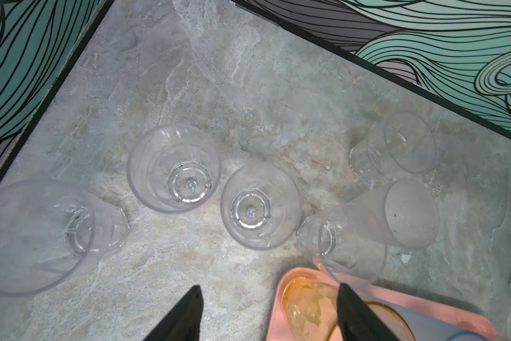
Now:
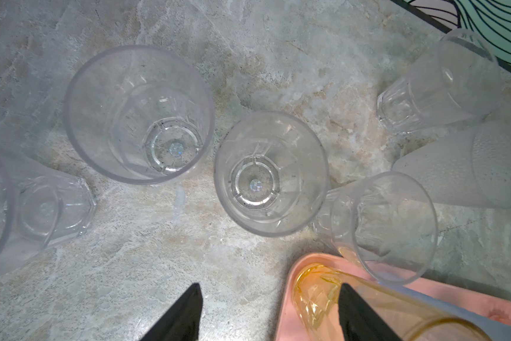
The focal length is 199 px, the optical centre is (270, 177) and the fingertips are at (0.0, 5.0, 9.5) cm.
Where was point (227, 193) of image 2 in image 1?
[229, 218]
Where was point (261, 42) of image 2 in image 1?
[257, 102]
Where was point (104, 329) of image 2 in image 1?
[130, 328]
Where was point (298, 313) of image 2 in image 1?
[285, 318]
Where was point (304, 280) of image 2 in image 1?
[290, 290]
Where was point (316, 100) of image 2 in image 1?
[300, 144]
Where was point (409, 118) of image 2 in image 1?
[370, 170]
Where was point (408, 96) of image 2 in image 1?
[367, 154]
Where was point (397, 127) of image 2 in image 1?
[362, 174]
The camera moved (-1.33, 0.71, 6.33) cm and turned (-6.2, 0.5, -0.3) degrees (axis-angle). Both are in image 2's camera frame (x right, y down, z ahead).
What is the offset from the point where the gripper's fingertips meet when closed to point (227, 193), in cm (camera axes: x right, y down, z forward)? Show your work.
Match in image 1: (229, 218)
Lens distortion: small
With the camera's turn undone = (229, 218) rotated by (6.2, -0.5, 0.3) degrees = (228, 196)
Shift in y = 196 - 193 = 3 px, too small to triangulate
Depth by eye: about 14.0 cm
Right of the camera = (x - centre x) * depth / focal length = (227 - 270) * 14.0 / 199 = -3.0 cm
Down from the camera = (y - centre y) * depth / focal length = (193 - 177) * 14.0 / 199 = 1.1 cm
From the fingertips = (right, down, depth) - fingertips = (-3.0, 1.1, 14.0) - (0.0, 5.0, 9.5) = (-3.0, -3.9, 4.5) cm
Is that point where the fingertips would close? no
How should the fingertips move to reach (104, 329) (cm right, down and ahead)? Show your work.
Match in image 1: (130, 328)
Lens distortion: small
With the camera's turn undone = (130, 328) rotated by (6.2, -0.5, 0.3) degrees = (137, 297)
Shift in x = 137 - 104 = 33 px
Pixels from centre = 137 - 270 = -133 px
Depth = (focal length * move right - pixels from centre * move ahead) / shift = (199 * (-1.33) - (-133) * 6.33) / 33 = (-264.67 - (-841.89)) / 33 = 577.22 / 33 = 17.5 cm
Right of the camera: about -14.7 cm
Down from the camera: about 12.6 cm
From the fingertips = (right, down, depth) - fingertips = (-14.7, 12.6, 17.5) - (0.0, 5.0, 9.5) = (-14.7, 7.6, 8.0) cm
Is that point where the fingertips would close? no
